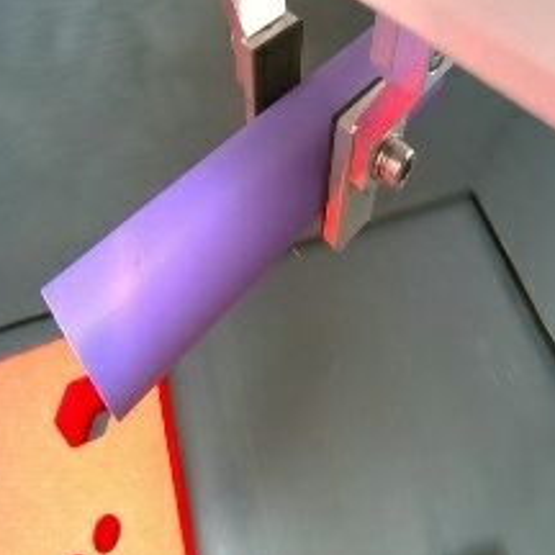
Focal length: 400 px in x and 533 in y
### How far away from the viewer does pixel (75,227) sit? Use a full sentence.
Looking through the camera, pixel (75,227) is about 30.9 centimetres away.

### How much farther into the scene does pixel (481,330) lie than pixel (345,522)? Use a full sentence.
The difference in camera distance, pixel (481,330) minus pixel (345,522), is 6.0 centimetres.

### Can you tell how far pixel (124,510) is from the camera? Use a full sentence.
The range from the camera to pixel (124,510) is 22.5 centimetres.

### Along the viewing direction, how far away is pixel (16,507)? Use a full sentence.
The camera sees pixel (16,507) at a depth of 22.4 centimetres.

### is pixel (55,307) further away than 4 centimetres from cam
yes

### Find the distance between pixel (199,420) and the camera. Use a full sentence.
The estimated depth of pixel (199,420) from the camera is 29.6 centimetres.

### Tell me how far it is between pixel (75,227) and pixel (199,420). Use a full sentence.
A straight line from pixel (75,227) to pixel (199,420) would be 14.6 centimetres long.

